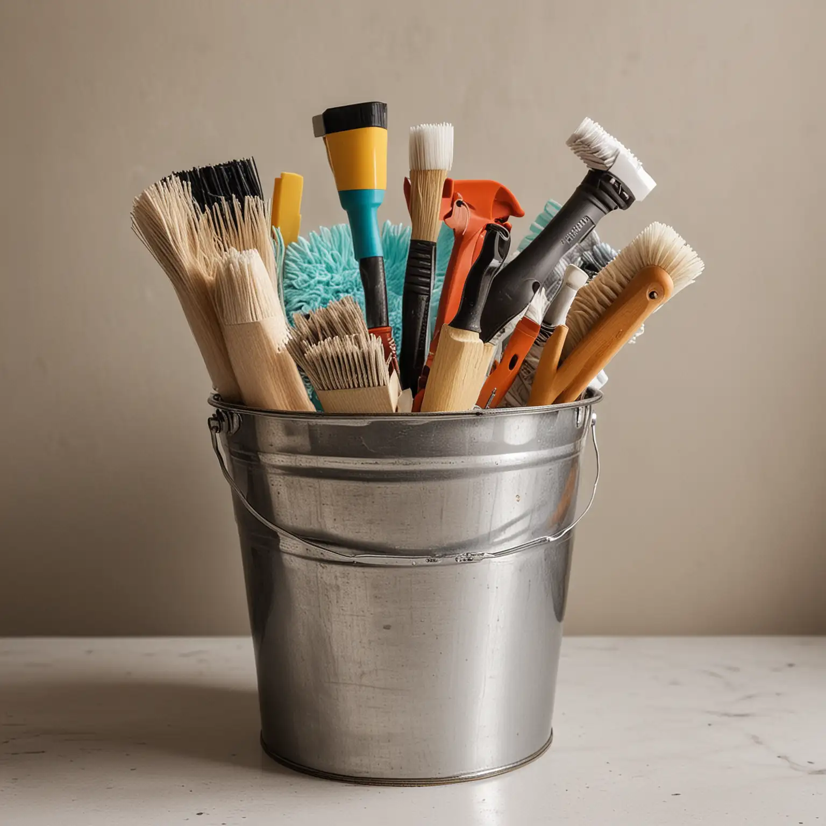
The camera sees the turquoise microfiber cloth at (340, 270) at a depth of 118 cm.
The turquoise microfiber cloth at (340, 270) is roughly 13 cm across.
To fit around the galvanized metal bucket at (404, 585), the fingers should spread 25 cm.
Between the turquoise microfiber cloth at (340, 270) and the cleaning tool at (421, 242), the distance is 9 cm.
